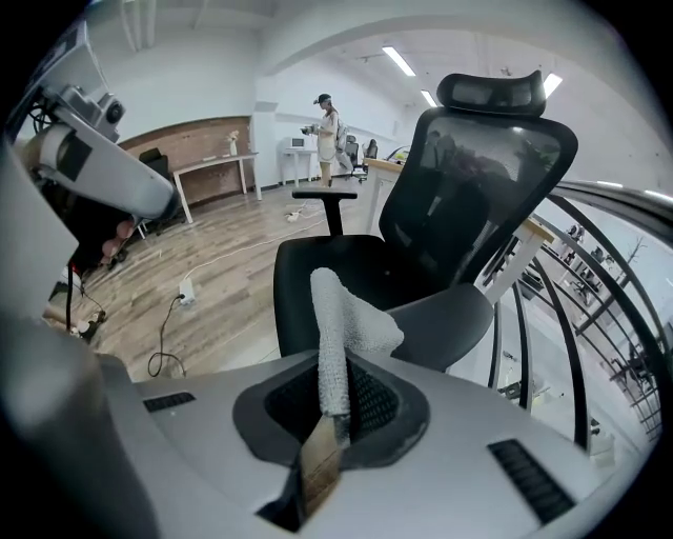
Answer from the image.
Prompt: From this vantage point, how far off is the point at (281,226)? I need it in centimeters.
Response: 165.9 centimeters.

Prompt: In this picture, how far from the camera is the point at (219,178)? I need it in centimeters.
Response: 214.8 centimeters.

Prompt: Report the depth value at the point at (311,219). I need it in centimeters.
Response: 185.2 centimeters.

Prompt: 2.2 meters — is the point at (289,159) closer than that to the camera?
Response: No.

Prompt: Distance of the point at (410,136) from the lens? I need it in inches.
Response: 169.7 inches.

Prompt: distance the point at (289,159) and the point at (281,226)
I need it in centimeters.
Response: 222.1 centimeters.

